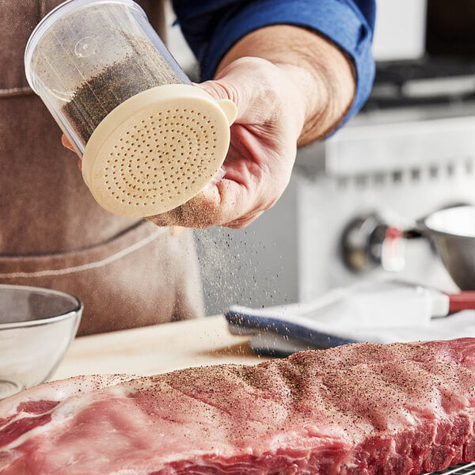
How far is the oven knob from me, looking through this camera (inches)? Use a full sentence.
The depth of the oven knob is 46.1 in.
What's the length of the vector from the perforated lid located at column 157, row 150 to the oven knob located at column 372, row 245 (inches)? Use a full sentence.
The direct distance between the perforated lid located at column 157, row 150 and the oven knob located at column 372, row 245 works out to 22.5 in.
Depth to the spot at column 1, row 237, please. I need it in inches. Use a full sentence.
The spot at column 1, row 237 sits 33.9 in from the camera.
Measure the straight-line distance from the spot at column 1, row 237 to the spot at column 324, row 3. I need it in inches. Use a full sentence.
Measured in 3D, the distance from the spot at column 1, row 237 to the spot at column 324, row 3 is 10.8 in.
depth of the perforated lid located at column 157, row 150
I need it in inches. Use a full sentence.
Looking through the camera, the perforated lid located at column 157, row 150 is about 24.6 in away.
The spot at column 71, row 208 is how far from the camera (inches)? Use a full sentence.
From the lens, the spot at column 71, row 208 is about 34.4 in away.
